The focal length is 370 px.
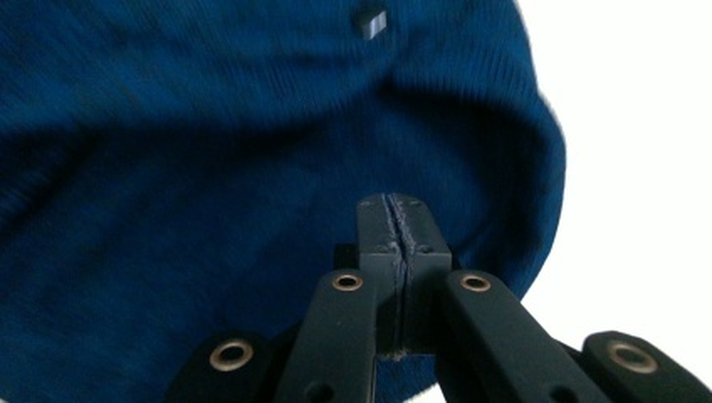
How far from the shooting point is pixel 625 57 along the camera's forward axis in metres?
0.17

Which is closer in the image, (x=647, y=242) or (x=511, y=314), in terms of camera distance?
(x=511, y=314)

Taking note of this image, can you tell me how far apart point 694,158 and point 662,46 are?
0.184 feet

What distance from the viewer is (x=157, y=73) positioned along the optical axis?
0.14 metres

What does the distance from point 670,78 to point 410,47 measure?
0.13m

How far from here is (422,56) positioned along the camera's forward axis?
0.16 meters

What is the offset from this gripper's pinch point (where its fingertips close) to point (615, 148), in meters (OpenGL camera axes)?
(0.109, 0.032, -0.051)

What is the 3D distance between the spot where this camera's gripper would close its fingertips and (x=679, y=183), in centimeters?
14.7

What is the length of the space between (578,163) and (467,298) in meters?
0.13

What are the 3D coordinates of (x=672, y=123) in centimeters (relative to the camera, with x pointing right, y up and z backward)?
(14.7, 3.6, -16.8)

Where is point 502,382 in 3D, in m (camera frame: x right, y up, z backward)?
(0.020, -0.025, -0.050)

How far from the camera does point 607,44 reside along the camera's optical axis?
172mm

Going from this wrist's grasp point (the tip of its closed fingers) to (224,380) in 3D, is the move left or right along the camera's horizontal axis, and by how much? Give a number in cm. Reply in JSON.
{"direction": "left", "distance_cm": 2.9}

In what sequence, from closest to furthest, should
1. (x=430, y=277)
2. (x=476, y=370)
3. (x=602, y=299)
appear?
(x=476, y=370), (x=430, y=277), (x=602, y=299)

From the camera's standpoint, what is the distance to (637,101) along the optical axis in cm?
16.9

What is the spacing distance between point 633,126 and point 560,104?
3.6 cm

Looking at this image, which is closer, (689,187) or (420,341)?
(420,341)

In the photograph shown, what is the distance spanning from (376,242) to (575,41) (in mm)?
156

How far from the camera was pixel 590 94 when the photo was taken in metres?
0.17

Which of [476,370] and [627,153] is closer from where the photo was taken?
[476,370]

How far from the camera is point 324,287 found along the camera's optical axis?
7.2 cm

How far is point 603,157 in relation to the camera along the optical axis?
0.16 metres

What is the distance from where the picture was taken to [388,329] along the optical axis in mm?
82

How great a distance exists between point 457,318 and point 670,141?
16.9 centimetres

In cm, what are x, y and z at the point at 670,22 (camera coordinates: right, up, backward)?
(15.3, 8.7, -17.7)

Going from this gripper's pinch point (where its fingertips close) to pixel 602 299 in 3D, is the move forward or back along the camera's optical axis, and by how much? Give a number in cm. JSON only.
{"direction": "forward", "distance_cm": 4.2}

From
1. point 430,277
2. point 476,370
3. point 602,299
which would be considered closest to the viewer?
point 476,370
